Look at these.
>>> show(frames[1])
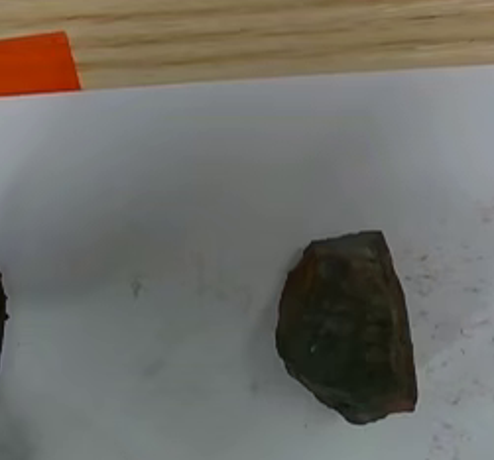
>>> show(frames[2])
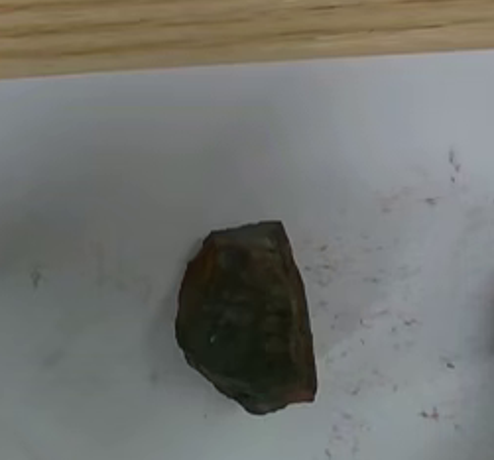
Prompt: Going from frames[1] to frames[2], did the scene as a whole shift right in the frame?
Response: No

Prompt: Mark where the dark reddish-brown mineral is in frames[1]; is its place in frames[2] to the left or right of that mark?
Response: Left

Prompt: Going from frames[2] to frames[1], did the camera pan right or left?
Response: Left

